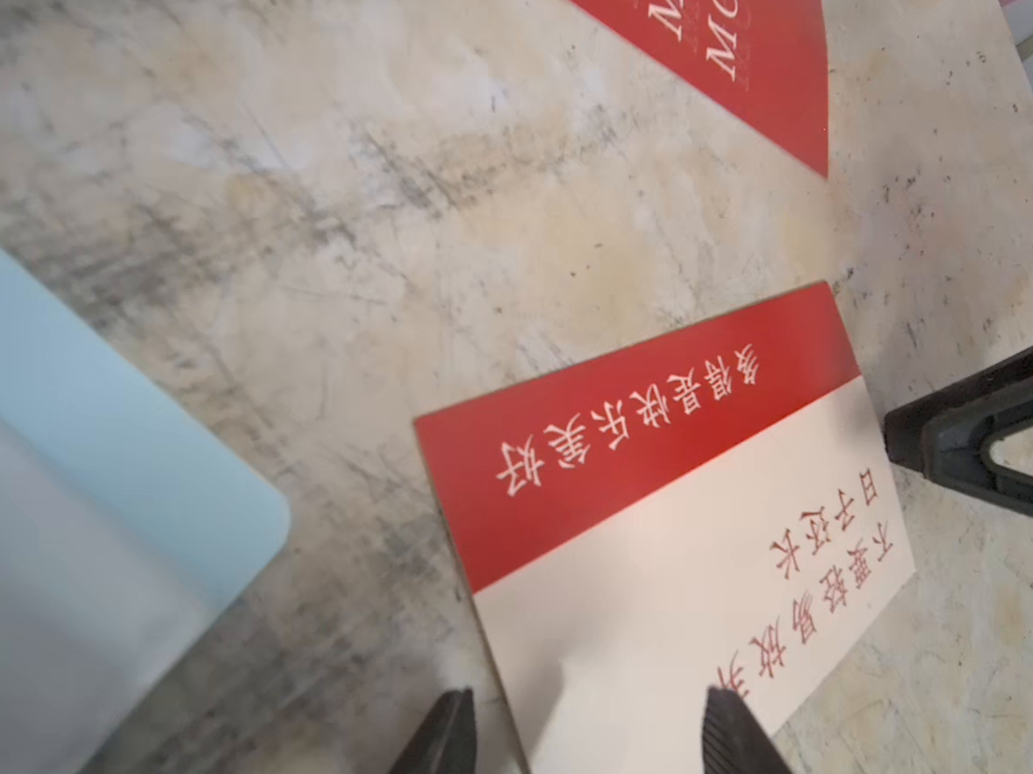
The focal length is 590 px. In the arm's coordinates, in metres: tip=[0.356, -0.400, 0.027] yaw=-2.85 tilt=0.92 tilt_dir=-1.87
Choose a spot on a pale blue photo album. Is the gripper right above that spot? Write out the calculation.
Pale blue photo album: at (32, 391)
Spot straight below the gripper: (542, 709)
Offset right in the image ≈ -0.076 m
Offset up in the image ≈ 0.045 m
Image right, in the arm's axes = (cos(yaw), sin(yaw)) = (cos(-2.85), sin(-2.85)) = (-0.958, -0.287)
Image up, in the arm's axes = (-sin(yaw), cos(yaw)) = (0.287, -0.958)
Move = offset right * image right + offset up * image up = -0.076 * (-0.958, -0.287) + 0.045 * (0.287, -0.958) = (0.086, -0.021) m
Goal = tip + move = (0.356, -0.400) + (0.086, -0.021) = (0.442, -0.421) m
Distance to move = sqrt(0.086^2 + (-0.021)^2) = 0.089 m
Lined up (within 0.02 m)? 0.089 >= 0.02, so no
